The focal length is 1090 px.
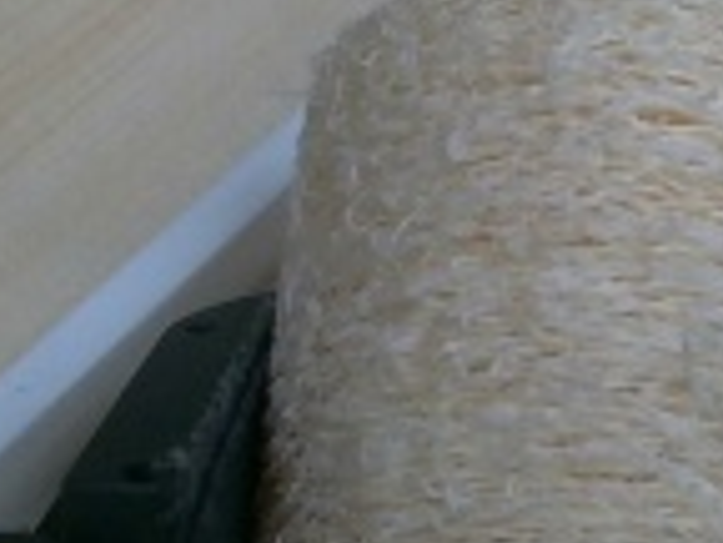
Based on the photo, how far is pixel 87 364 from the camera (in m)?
0.11

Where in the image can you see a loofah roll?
(569, 409)

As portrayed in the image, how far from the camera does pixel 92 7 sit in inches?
5.98

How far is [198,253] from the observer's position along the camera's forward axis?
11.7 centimetres

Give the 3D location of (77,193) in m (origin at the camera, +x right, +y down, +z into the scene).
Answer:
(-0.035, -0.010, 0.140)

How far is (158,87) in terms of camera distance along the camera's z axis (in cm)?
14.5

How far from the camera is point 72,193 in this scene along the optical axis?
0.14 metres

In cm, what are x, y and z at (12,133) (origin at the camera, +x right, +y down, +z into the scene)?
(-4.4, -1.7, 14.4)

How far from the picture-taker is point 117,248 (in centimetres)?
13.6

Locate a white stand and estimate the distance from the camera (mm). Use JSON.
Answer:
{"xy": [12, 439], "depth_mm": 110}

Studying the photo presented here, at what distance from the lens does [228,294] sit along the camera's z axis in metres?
0.12

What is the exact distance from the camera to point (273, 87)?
0.471 feet
